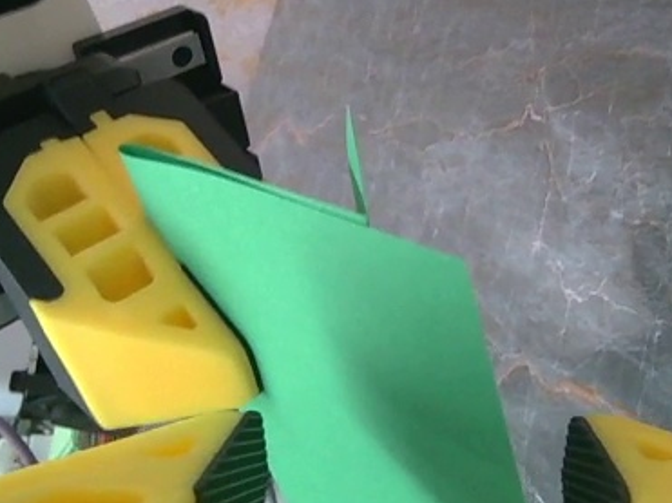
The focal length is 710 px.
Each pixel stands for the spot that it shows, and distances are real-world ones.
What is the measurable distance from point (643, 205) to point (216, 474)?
167 millimetres

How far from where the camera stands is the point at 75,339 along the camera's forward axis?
0.433 ft

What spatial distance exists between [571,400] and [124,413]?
0.141 meters

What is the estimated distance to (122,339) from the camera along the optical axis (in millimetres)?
130

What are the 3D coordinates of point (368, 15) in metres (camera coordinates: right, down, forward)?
(0.020, -0.149, 0.434)

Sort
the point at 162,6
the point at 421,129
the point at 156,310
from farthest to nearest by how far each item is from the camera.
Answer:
the point at 162,6 > the point at 421,129 > the point at 156,310

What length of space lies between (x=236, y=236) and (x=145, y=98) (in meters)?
0.068

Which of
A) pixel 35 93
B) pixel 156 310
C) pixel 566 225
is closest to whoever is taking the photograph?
pixel 156 310

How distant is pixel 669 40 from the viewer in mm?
201

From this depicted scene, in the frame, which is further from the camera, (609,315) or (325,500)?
(609,315)

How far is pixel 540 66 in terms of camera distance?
26.0cm

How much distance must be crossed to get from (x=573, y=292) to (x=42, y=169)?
162 millimetres

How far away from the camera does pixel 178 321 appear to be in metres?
0.134

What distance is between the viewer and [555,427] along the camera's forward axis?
0.229 meters

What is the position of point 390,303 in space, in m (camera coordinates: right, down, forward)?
(0.006, 0.006, 0.082)

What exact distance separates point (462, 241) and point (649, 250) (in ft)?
0.339

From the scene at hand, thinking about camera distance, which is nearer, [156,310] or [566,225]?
[156,310]

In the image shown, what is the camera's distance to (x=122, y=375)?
136 mm

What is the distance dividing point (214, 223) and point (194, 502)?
1.93 inches

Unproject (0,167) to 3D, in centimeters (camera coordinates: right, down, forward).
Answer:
(-6.6, -1.7, 14.7)

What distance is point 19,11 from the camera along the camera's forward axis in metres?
0.157

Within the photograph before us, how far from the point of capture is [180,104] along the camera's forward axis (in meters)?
0.162

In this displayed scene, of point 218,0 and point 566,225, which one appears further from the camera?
point 218,0
